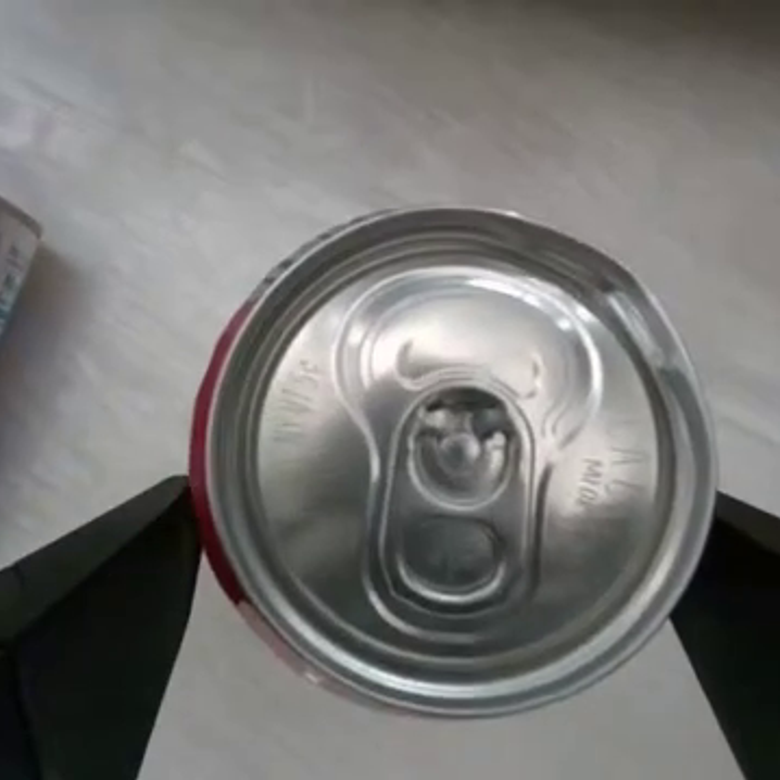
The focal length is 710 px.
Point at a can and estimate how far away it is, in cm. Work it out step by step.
Position in the image: (453, 459)
Edge pixels: (192, 462), (713, 462)
Size in pixels = 713 − 192 = 521 px
Real size ≈ 6.0 cm
Distance = focal length × real size / size in pixels = 710 × 6.0 / 521 = 8.2 cm
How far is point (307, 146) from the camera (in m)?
0.204
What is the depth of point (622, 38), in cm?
20.7
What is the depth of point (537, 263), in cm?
8.2
